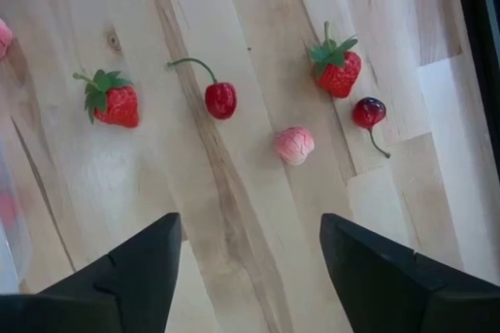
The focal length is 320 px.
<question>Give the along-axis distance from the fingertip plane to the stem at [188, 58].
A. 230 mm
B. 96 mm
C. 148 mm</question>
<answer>C. 148 mm</answer>
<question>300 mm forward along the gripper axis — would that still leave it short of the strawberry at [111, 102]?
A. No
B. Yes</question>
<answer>A. No</answer>
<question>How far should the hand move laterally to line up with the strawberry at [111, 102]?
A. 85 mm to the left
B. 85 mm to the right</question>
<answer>A. 85 mm to the left</answer>
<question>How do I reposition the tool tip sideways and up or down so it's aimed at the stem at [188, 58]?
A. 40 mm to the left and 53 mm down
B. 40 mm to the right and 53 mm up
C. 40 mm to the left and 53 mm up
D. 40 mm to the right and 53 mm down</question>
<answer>C. 40 mm to the left and 53 mm up</answer>
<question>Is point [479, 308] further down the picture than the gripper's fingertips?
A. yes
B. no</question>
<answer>A. yes</answer>
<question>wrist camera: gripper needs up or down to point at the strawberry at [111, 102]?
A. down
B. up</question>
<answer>B. up</answer>
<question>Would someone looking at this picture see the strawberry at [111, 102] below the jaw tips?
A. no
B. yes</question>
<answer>A. no</answer>
